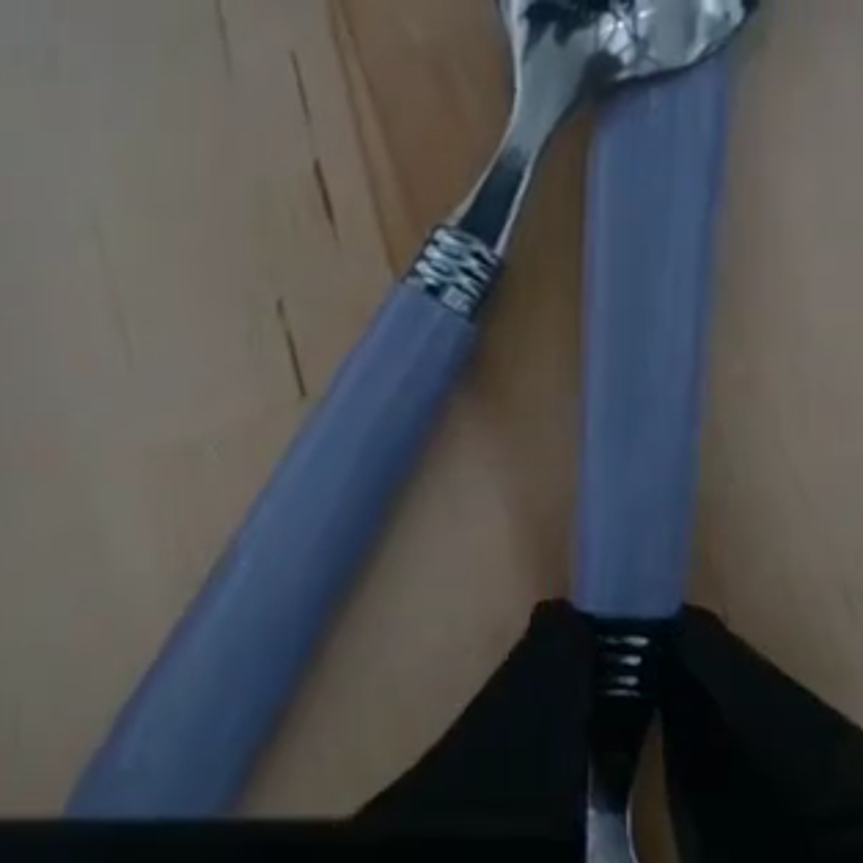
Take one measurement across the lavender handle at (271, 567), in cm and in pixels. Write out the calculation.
Physical size ≈ 1.2 cm
Endpoints: (231, 542), (333, 606)
Apparent size = sqrt((333 - 231)^2 + (606 - 542)^2) = 120 px
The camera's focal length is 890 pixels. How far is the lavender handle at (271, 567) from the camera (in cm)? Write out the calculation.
Depth = focal length * physical size / apparent size = 890 * 1.2 / 120 = 8.9 cm
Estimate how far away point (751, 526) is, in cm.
9.0
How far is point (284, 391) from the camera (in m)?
0.09
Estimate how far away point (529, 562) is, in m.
0.10
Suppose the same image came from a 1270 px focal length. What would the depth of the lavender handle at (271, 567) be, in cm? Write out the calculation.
Depth = focal length * physical size / apparent size = 1270 * 1.2 / 120 = 12.7 cm
